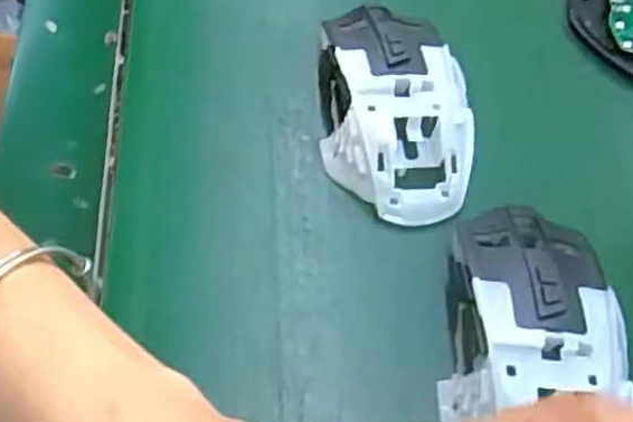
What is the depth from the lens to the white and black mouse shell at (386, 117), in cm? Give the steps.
Edge pixels: (395, 13), (395, 226)
Real size across the view ≈ 9.7 cm
Apparent size = 226 - 13 = 213 px
Focal length ≈ 790 px
Depth = focal length * real size / apparent size = 790 * 9.7 / 213 = 36.0 cm
